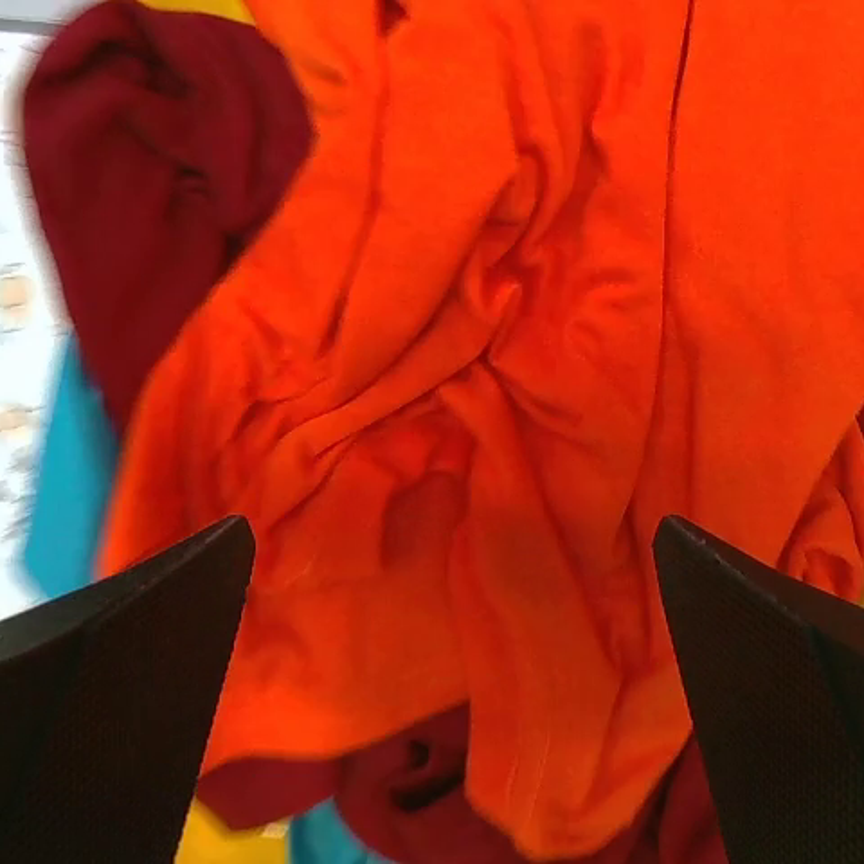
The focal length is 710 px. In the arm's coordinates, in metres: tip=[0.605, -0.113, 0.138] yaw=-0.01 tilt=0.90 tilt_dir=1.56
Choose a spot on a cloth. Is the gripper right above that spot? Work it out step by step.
Cloth: at (594, 296)
Going straight down, the gripper lands at: (453, 511)
Offset right in the image ≈ 0.037 m
Offset up in the image ≈ 0.059 m
Image right, in the arm's axes = (cos(yaw), sin(yaw)) = (cos(-0.01), sin(-0.01)) = (1.000, -0.010)
Image up, in the arm's axes = (-sin(yaw), cos(yaw)) = (0.010, 1.000)
Move = offset right × image right + offset up × image up = 0.037 × (1.000, -0.010) + 0.059 × (0.010, 1.000) = (0.038, 0.059) m
New position = tip + move = (0.605, -0.113) + (0.038, 0.059) = (0.643, -0.054) m
Length of the move = √(0.038² + 0.059²) = 0.070 m
Lined up (within 0.02 m)? 0.070 ≥ 0.02, so no
